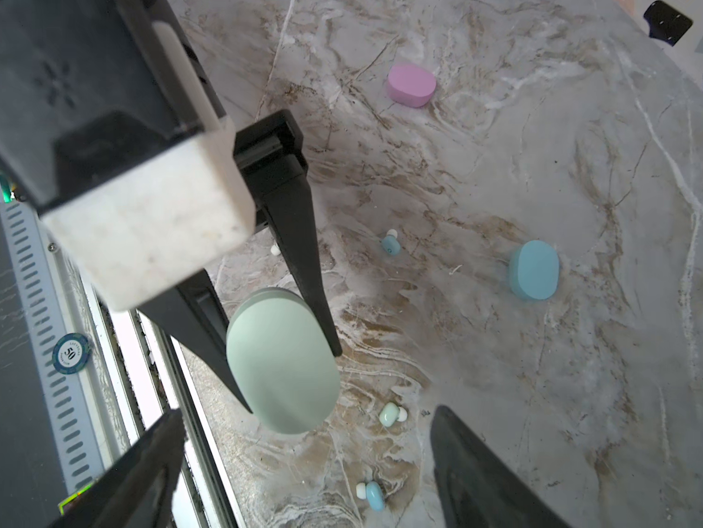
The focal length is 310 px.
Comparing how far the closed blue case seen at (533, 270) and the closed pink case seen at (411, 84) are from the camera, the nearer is the closed blue case.
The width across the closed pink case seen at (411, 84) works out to 59 millimeters.
